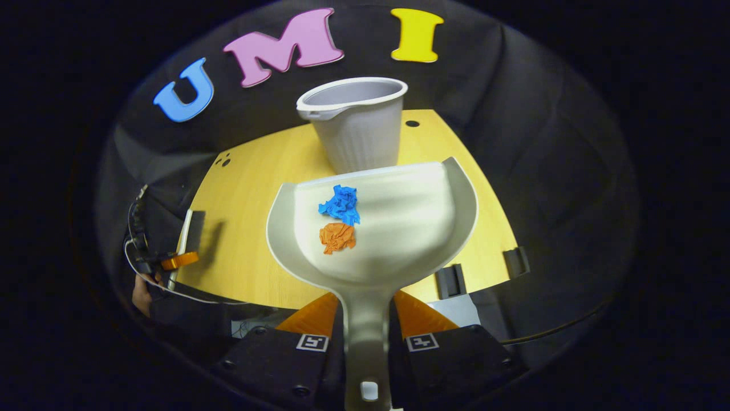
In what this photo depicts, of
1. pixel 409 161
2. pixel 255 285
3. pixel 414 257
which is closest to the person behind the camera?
pixel 414 257

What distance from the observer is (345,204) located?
176mm

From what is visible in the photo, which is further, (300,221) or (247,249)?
(247,249)

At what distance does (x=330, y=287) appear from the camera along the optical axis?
0.119 metres

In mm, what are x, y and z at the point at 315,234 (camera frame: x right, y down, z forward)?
(-51, 28, 176)

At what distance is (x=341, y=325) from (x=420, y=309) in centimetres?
5.1

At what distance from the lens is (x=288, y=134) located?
496 millimetres

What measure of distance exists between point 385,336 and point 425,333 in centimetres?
2.1

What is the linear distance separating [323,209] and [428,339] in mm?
157

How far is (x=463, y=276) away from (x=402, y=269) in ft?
0.467

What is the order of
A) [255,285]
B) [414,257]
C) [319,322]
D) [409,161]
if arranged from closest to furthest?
[319,322] < [414,257] < [255,285] < [409,161]

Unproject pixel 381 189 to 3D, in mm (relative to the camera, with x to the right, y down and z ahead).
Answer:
(15, -23, 178)

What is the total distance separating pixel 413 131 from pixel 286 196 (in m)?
0.371

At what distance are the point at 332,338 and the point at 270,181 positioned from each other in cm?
40.4

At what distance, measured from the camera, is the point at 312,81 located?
37.8cm

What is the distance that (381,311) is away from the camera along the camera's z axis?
0.098 metres

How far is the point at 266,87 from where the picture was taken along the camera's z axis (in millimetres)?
355

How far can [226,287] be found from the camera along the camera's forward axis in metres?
0.244

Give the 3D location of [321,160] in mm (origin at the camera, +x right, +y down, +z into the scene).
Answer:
(-102, -131, 399)

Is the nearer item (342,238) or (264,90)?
(342,238)

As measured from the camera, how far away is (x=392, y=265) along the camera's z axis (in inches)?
5.79

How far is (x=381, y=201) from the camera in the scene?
174 millimetres

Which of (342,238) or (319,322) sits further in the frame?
(342,238)
